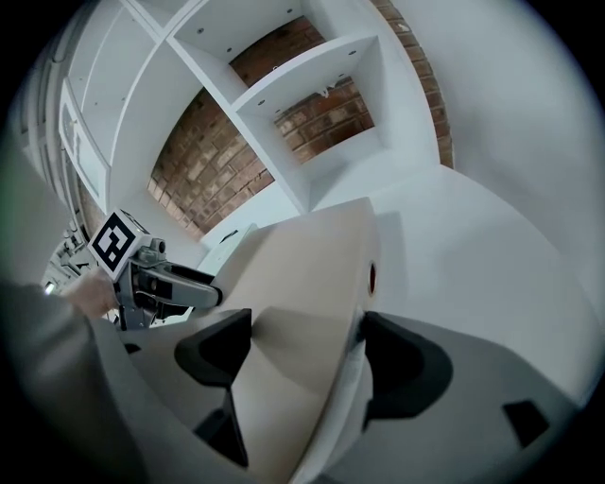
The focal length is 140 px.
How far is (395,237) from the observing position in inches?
6.04

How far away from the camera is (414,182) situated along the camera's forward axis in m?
0.196

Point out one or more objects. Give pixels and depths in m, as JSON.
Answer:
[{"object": "tan folder", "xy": [303, 265], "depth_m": 0.108}]

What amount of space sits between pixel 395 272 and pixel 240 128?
0.296 meters

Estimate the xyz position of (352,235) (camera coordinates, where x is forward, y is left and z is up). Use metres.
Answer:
(0.125, -0.042, 0.007)

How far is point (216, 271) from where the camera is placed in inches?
11.03

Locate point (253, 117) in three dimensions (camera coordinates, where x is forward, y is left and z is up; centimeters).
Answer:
(21.6, 10.1, 24.7)

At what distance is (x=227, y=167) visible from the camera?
498 millimetres

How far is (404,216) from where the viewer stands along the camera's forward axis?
16.6cm

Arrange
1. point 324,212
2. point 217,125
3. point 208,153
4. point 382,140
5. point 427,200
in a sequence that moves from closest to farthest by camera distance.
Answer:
1. point 324,212
2. point 427,200
3. point 382,140
4. point 217,125
5. point 208,153

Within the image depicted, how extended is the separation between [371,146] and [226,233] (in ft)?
2.247

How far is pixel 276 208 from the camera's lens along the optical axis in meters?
0.503

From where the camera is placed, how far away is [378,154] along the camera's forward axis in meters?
0.339

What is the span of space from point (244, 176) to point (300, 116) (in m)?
0.308

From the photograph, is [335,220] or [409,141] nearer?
[335,220]

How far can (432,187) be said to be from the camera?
0.550 feet

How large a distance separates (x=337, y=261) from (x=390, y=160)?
32.9 centimetres

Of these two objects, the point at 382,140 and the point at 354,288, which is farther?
the point at 382,140
